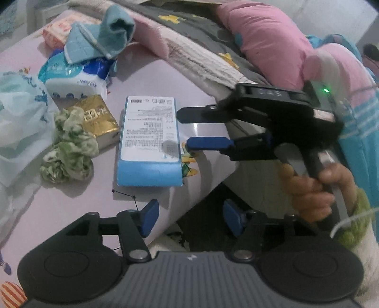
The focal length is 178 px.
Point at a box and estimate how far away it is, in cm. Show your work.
Pixel: (149, 137)
Endpoints: (119, 141), (179, 141)
Size in pixels = 179 - 119 = 60 px
Real size ~ 6.5 cm
Depth = focal length * real size / size in pixels = 178 * 6.5 / 60 = 19.3 cm
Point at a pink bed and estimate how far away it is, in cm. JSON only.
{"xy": [208, 78], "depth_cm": 30.6}
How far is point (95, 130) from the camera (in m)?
0.165
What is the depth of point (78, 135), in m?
0.141
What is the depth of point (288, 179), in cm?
15.2
